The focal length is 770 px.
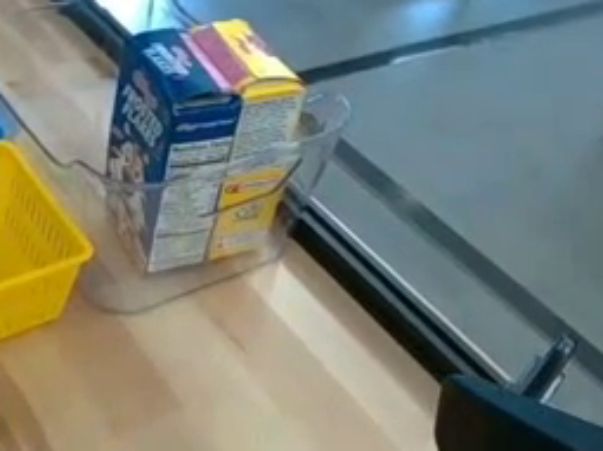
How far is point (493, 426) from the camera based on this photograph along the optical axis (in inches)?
3.95

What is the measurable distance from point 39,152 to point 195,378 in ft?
0.723

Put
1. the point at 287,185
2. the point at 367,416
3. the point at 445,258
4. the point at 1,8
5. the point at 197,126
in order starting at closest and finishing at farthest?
the point at 197,126
the point at 367,416
the point at 287,185
the point at 1,8
the point at 445,258

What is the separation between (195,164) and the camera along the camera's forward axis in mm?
414

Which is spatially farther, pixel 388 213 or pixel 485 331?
pixel 388 213

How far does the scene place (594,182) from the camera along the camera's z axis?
2.350m

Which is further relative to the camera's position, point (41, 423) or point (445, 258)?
point (445, 258)

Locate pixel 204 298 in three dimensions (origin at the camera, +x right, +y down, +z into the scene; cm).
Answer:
(-5.9, 4.4, 46.5)

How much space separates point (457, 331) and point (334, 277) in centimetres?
8.0

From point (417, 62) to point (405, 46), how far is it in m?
0.104

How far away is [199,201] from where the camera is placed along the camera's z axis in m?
0.436

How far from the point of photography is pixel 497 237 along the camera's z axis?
6.764 ft

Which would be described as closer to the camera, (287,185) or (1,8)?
(287,185)

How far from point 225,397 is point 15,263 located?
15.0 centimetres

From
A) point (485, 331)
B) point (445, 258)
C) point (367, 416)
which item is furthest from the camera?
point (445, 258)

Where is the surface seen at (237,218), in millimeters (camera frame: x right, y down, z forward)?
(-39, -4, 463)

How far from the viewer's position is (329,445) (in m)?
0.408

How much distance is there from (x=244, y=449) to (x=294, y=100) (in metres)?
0.185

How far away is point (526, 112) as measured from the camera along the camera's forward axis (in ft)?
8.453

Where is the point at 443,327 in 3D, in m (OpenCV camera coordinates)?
(0.081, 0.061, 0.480)

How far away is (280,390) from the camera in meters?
0.426

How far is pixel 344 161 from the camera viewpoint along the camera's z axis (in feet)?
7.087

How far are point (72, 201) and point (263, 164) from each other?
0.474 feet
